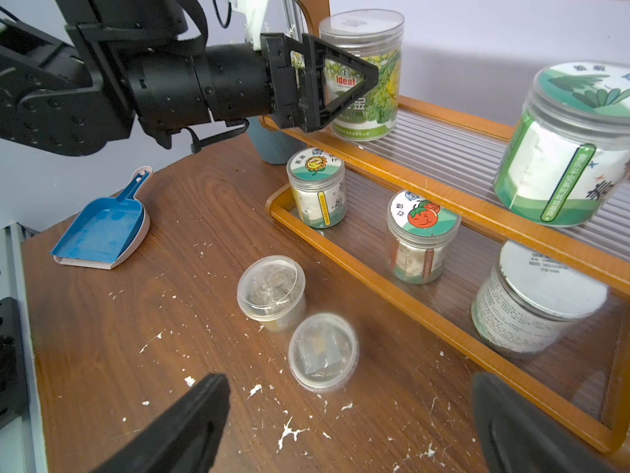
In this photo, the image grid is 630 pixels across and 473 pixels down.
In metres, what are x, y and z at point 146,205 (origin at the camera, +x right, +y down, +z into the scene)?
(-0.341, -0.059, 0.576)

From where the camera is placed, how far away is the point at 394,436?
0.858 feet

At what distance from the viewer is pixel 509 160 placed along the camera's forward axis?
0.200 metres

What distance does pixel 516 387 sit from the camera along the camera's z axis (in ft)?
0.826

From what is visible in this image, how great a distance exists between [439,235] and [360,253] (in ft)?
0.472

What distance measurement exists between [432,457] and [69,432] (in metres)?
0.396

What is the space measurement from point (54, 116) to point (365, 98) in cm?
26.1

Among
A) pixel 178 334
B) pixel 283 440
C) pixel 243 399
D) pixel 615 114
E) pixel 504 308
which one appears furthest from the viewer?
pixel 178 334

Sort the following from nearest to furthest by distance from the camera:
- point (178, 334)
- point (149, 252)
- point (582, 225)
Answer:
point (582, 225) → point (178, 334) → point (149, 252)

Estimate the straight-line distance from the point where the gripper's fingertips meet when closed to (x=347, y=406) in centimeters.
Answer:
23.0

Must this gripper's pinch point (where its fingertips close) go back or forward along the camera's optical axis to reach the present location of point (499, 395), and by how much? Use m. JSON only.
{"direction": "back", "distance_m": 0.023}

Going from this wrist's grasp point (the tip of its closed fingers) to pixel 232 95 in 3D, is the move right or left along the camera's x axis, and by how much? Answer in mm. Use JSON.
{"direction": "left", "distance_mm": 80}

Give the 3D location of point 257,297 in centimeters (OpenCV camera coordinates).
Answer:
(-6.6, 6.8, 32.4)

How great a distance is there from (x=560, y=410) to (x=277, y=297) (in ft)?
1.005

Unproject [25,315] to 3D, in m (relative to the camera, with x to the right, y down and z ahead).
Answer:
(-0.433, 0.111, 0.442)

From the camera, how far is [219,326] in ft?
1.229

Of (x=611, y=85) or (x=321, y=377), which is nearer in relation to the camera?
(x=611, y=85)

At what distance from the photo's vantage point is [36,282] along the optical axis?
48.2cm

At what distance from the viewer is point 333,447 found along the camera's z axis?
26.6 centimetres

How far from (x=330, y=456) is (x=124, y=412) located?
0.243 meters

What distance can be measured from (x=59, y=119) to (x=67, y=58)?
45 millimetres

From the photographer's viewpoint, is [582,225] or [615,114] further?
[582,225]

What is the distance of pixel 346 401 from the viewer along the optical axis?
0.290m

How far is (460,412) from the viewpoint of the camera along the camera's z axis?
26.4 cm

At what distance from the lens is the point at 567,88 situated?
0.162 meters

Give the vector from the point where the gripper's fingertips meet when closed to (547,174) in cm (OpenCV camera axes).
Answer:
(15.6, -9.2, 7.9)

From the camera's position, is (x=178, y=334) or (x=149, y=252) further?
(x=149, y=252)
